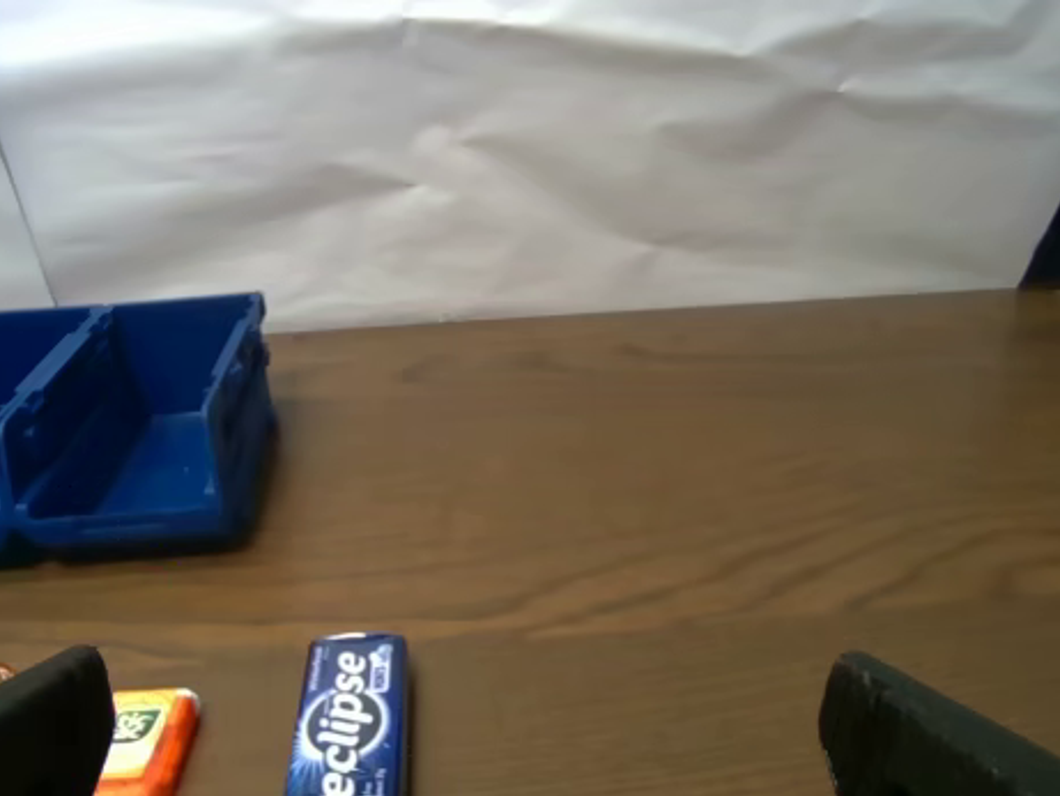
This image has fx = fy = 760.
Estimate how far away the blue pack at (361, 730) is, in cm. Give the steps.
True size ≈ 3.7 cm
Edge pixels: (297, 730), (405, 730)
Apparent size = 405 - 297 = 108 px
Distance from the camera = focal length · true size / apparent size = 760 · 3.7 / 108 = 26.0 cm
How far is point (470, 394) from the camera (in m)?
0.520
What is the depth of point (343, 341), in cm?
60.7
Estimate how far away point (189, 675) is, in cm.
31.5
